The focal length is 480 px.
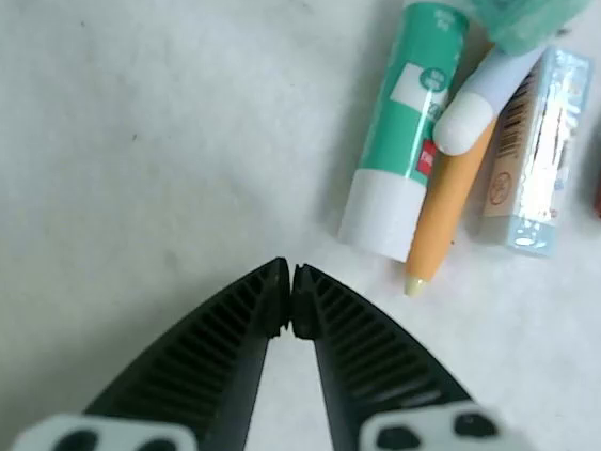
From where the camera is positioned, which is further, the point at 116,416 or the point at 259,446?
the point at 259,446

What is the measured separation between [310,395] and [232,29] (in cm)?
10.8

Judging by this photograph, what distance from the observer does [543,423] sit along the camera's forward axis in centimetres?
14.1

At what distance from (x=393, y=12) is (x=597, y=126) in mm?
76

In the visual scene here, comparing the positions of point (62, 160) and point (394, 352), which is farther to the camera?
point (62, 160)

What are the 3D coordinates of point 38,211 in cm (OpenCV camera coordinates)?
(-7.0, -0.4, 13.4)

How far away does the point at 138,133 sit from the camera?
0.138 m

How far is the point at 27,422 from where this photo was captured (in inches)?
5.17

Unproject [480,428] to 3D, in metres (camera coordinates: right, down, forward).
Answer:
(0.028, 0.032, 0.074)

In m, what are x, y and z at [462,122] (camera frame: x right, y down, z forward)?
(0.043, -0.027, 0.125)

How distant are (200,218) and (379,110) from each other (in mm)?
59

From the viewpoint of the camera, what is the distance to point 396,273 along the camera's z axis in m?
0.142

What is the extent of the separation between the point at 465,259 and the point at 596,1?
0.101 meters

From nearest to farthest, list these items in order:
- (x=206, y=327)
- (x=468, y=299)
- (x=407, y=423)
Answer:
(x=407, y=423)
(x=206, y=327)
(x=468, y=299)

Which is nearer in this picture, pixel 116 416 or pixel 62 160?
pixel 116 416

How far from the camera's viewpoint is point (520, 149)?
135 millimetres

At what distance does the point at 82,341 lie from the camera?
134 millimetres

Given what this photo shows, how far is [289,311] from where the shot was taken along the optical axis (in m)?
0.128

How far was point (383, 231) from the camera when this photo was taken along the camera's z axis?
0.125 meters

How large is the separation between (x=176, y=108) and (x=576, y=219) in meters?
0.128

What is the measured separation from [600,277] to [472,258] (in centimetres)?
4.3

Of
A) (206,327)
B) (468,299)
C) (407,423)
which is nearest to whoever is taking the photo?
(407,423)

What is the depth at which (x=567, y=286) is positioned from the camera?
14.7 centimetres
